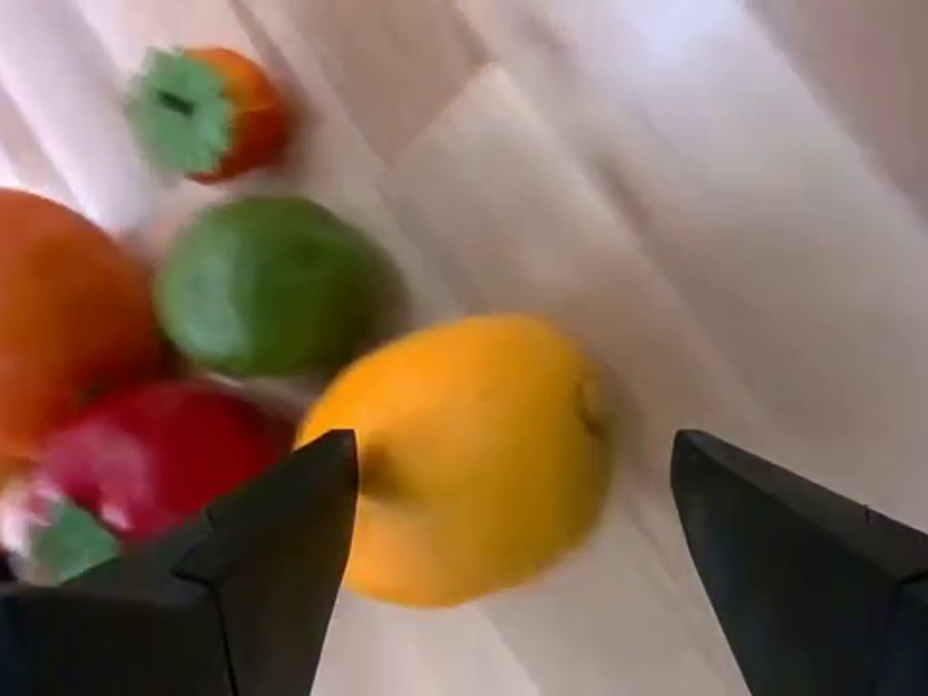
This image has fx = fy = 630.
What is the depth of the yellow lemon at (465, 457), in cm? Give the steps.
Real size ≈ 5.2 cm
Edge pixels: (420, 331), (512, 586)
Size in pixels = √((512 - 420)² + (586 - 331)²) = 271 px
Distance from the camera = focal length · real size / size in pixels = 630 · 5.2 / 271 = 12.1 cm
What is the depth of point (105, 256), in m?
0.17
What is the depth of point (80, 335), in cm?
16.4
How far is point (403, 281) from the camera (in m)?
0.17
